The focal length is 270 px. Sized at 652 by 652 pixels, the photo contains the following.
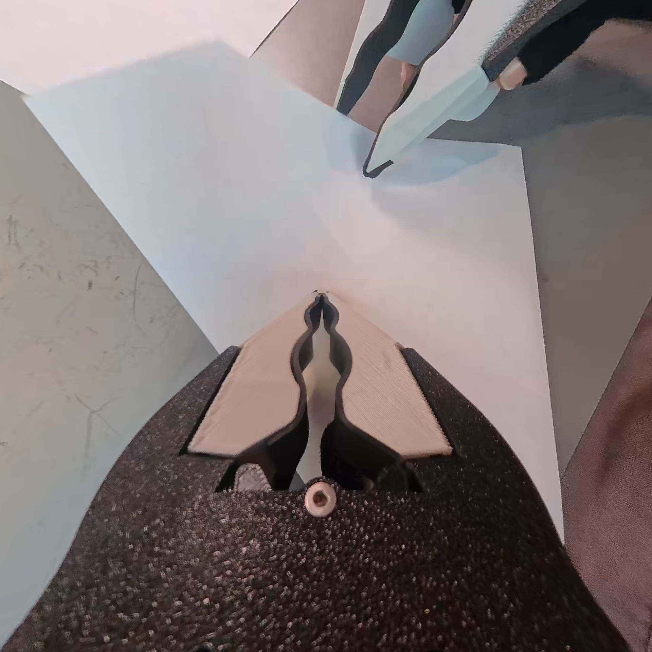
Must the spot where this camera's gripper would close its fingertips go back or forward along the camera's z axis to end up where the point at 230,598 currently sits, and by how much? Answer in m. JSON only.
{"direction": "back", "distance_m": 0.112}

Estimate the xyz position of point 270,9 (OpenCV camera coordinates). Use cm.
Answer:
(-4.3, -24.4, 21.1)

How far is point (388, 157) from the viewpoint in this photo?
0.151 meters

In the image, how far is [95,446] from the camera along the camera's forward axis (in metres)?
0.141

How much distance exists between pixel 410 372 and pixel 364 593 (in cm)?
5.7

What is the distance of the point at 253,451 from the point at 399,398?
0.137ft

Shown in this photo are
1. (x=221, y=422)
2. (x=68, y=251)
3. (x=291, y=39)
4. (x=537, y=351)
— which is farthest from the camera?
(x=291, y=39)

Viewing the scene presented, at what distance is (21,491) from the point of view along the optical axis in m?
0.138

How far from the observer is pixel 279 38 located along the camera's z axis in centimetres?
20.4

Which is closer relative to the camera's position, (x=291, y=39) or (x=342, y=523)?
(x=342, y=523)

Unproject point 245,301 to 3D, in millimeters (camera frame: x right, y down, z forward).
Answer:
(-46, -14, 157)

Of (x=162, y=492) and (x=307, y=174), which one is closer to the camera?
(x=162, y=492)

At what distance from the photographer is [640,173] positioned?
6.36 inches

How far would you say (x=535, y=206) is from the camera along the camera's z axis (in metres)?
0.161

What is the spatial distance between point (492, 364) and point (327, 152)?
0.530ft

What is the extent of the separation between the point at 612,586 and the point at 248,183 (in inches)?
11.04

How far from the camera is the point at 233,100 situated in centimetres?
19.2

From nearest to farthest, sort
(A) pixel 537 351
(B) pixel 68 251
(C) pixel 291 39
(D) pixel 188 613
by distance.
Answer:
1. (D) pixel 188 613
2. (A) pixel 537 351
3. (B) pixel 68 251
4. (C) pixel 291 39

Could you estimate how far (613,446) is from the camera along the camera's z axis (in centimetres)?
14.6

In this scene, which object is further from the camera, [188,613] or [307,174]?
[307,174]

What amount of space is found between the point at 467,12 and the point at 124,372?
9.03 inches

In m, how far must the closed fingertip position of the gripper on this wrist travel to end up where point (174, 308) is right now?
0.088

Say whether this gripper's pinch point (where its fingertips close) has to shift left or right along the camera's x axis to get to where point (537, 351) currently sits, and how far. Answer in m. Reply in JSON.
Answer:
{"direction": "right", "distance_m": 0.109}

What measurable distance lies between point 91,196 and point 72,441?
0.494 feet

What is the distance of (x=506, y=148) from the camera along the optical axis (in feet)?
0.561

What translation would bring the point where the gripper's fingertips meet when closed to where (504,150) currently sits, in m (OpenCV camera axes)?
(0.112, -0.095, 0.018)

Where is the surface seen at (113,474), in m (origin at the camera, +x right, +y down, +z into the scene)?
(-0.047, 0.033, 0.060)
